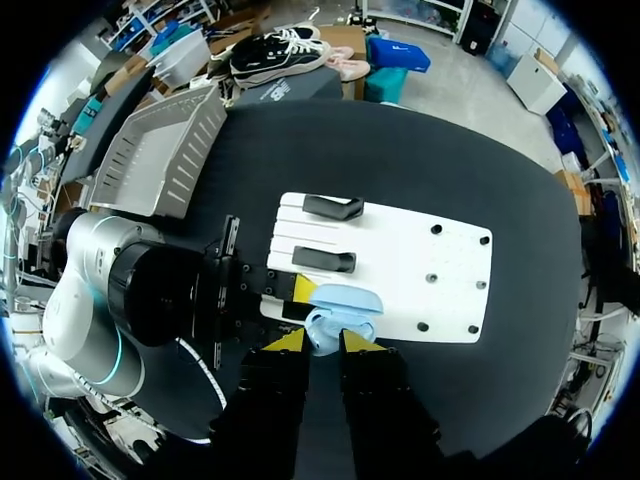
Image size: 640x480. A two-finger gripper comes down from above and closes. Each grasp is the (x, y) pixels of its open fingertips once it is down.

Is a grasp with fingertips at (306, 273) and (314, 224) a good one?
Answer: No

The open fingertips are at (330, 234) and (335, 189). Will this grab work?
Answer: Yes

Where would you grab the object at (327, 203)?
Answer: [[331, 228], [335, 195]]

